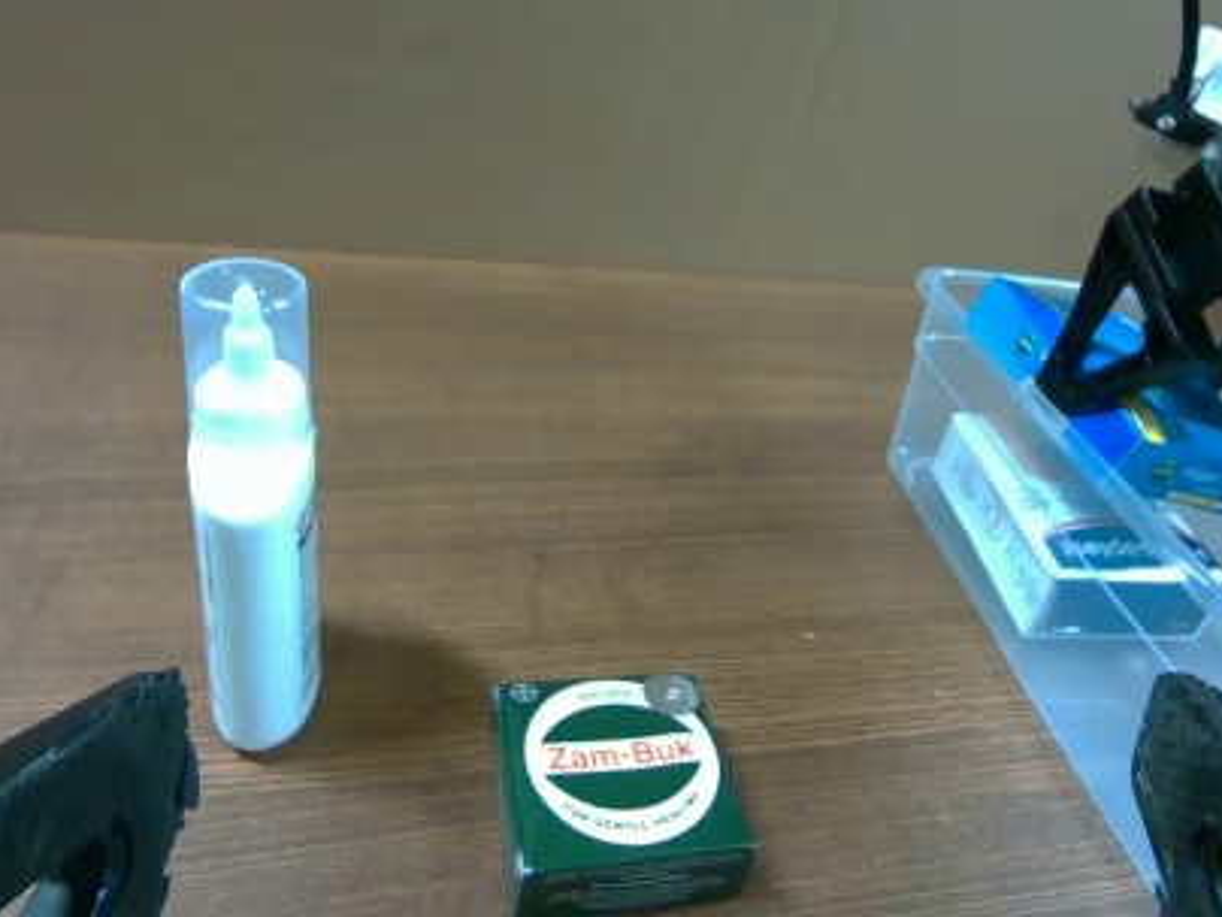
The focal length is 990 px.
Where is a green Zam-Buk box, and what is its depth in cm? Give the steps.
Location: (630, 839)
Edges: (502, 803), (734, 781)
Size in the image = √((734 − 502)² + (803 − 781)²) = 233 px
Physical size ≈ 6.5 cm
Distance from the camera = focal length × physical size ÷ size in the image = 990 × 6.5 ÷ 233 = 27.6 cm
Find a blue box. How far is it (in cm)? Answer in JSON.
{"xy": [1175, 446], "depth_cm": 35.0}
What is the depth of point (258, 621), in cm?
25.8
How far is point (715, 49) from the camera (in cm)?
57.8
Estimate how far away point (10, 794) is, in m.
0.070
